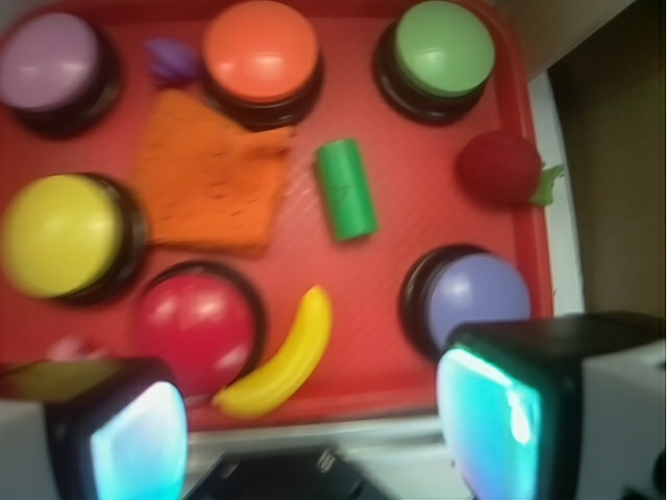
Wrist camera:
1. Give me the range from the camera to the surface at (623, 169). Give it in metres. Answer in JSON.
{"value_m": 0.23}
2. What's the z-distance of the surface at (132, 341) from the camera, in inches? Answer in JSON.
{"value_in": 8}
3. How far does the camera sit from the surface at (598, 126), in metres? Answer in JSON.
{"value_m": 0.24}
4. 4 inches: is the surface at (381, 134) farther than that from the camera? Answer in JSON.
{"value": true}
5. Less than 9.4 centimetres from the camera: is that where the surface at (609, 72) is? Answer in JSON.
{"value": false}
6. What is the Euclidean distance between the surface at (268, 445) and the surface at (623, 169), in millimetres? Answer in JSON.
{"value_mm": 316}
